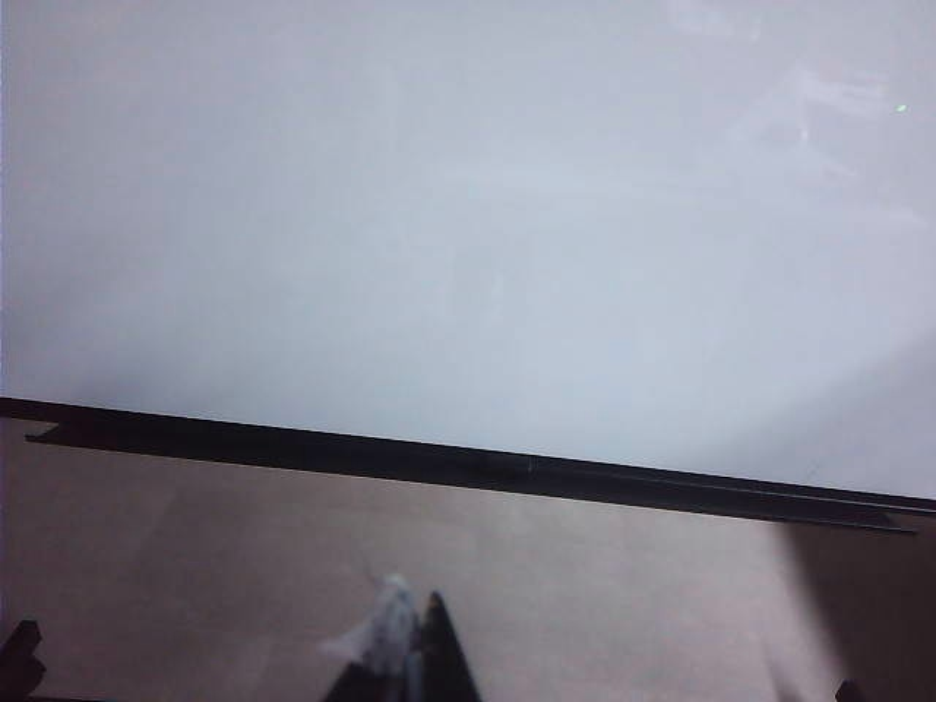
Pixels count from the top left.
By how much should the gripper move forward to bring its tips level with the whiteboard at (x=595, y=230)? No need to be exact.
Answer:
Around 0.32 metres.
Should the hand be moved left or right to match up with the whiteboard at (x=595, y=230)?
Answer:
Right.
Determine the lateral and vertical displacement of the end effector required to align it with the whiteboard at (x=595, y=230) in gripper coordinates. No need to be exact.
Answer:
0.07 metres to the right and 0.05 metres down.
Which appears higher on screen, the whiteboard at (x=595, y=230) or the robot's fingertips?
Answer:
The whiteboard at (x=595, y=230).
